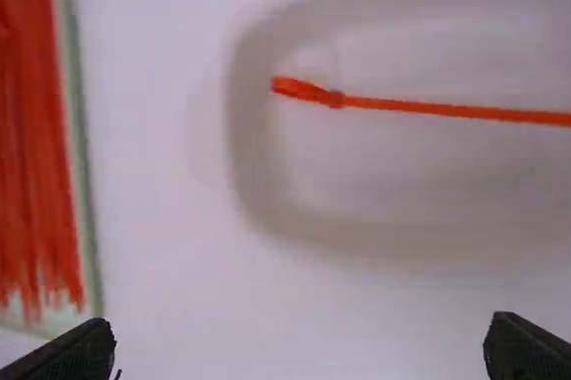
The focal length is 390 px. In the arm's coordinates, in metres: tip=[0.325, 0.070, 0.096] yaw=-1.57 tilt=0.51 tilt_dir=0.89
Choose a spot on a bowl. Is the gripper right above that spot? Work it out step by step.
Bowl: pixel (397, 191)
Where the gripper would land: (398, 226)
Error right in the image ~ -0.002 m
Error up in the image ~ 0.019 m
Image right, in the arm's axes = (cos(yaw), sin(yaw)) = (cos(-1.57), sin(-1.57)) = (0.001, -1.000)
Image up, in the arm's axes = (-sin(yaw), cos(yaw)) = (1.000, 0.001)
Move = error right * image right + error up * image up = -0.002 * (0.001, -1.000) + 0.019 * (1.000, 0.001) = (0.019, 0.002) m
New position = tip + move = (0.325, 0.070) + (0.019, 0.002) = (0.344, 0.072) m
Distance to move = sqrt(0.019**2 + 0.002**2) = 0.019 m
Lined up (within 0.02 m)? 0.019 < 0.02, so yes
